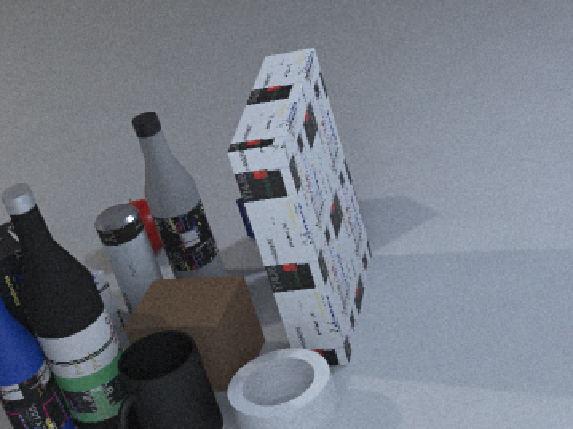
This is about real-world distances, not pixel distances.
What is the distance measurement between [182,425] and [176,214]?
0.30m

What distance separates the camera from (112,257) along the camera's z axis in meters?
1.61

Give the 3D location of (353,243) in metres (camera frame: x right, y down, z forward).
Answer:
(0.075, 0.032, 1.566)

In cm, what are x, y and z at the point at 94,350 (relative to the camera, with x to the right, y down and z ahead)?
(-19.3, 13.7, 140.0)

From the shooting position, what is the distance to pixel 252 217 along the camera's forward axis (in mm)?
1394

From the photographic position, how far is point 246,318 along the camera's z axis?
1.51m

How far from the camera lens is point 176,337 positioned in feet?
4.70

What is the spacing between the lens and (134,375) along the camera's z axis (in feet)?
4.71

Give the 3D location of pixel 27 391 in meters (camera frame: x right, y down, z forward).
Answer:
(-0.262, 0.180, 1.406)

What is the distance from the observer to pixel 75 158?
2.08 metres

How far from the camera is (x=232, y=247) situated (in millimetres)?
1744

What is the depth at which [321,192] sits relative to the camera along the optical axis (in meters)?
1.46

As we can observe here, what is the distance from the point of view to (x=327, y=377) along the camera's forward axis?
4.550 feet
